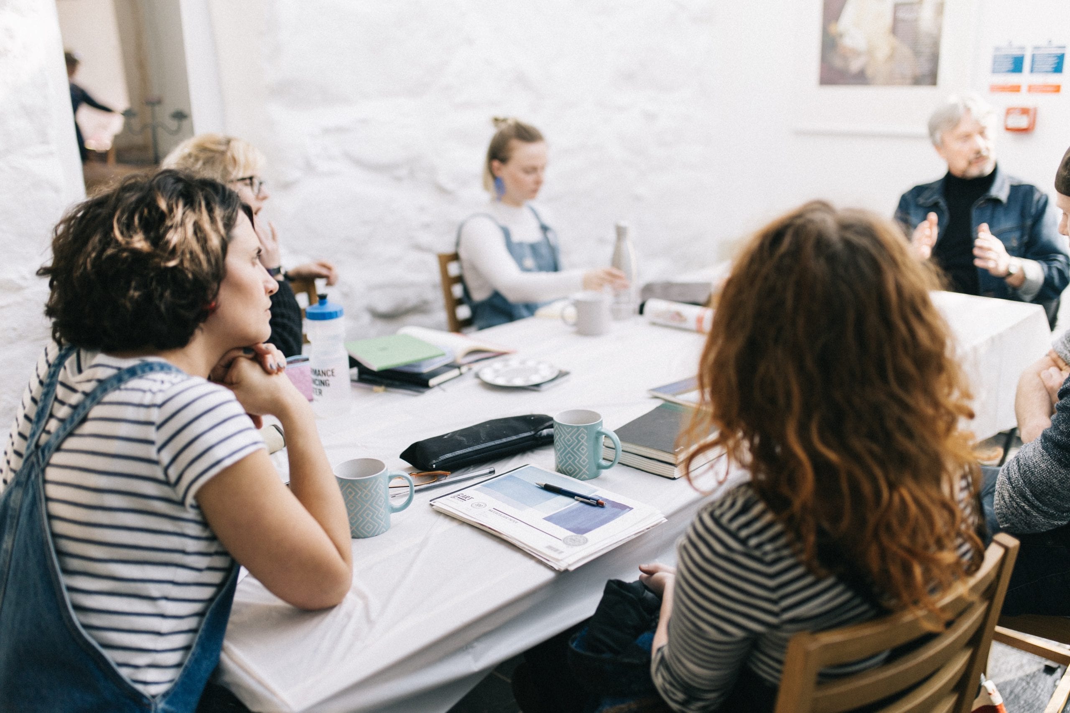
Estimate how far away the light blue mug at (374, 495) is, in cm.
115.5
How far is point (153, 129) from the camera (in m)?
2.559
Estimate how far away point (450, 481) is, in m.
1.335
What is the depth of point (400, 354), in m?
1.839
